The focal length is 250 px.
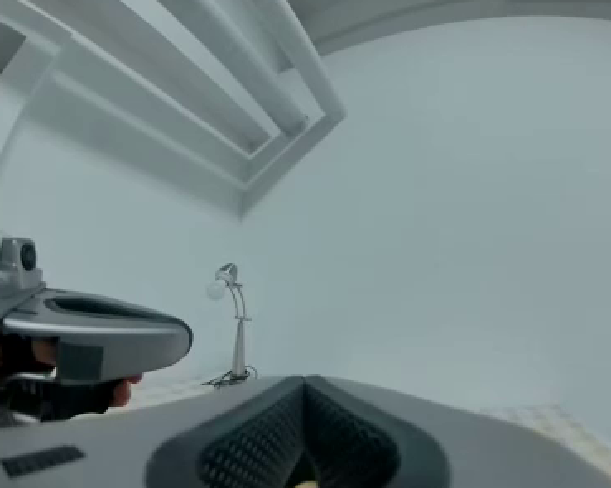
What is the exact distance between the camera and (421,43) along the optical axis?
0.956 m

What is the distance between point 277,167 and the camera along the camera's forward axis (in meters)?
1.155

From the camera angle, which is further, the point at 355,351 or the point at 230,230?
the point at 230,230

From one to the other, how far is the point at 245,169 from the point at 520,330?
1.317 m

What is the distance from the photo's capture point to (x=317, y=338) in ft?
2.785

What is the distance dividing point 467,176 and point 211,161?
102.7 centimetres

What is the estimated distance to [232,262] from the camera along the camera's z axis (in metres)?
1.103

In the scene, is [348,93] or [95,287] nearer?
[95,287]

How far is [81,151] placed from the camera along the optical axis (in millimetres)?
588

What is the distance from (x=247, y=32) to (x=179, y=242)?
1.269 m

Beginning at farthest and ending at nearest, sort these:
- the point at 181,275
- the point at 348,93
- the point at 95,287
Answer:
the point at 348,93
the point at 181,275
the point at 95,287

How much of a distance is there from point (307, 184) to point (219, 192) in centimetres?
39.9

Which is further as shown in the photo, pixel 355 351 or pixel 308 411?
pixel 355 351

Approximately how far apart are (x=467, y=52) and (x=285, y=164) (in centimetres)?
98.6

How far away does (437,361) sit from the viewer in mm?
647

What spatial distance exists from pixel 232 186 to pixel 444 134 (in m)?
0.935

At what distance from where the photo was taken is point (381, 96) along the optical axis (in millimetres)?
982

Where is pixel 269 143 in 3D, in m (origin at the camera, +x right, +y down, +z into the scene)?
(-0.187, -0.524, 1.233)

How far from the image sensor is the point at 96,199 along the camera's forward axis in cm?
62.9

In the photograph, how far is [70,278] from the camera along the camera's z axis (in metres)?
0.537

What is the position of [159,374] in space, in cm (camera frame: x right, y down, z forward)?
(-50.2, 44.7, 71.7)

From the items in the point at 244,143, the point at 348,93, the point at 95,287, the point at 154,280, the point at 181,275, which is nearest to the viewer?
the point at 95,287

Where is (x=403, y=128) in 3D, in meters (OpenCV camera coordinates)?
(0.383, -0.457, 0.899)
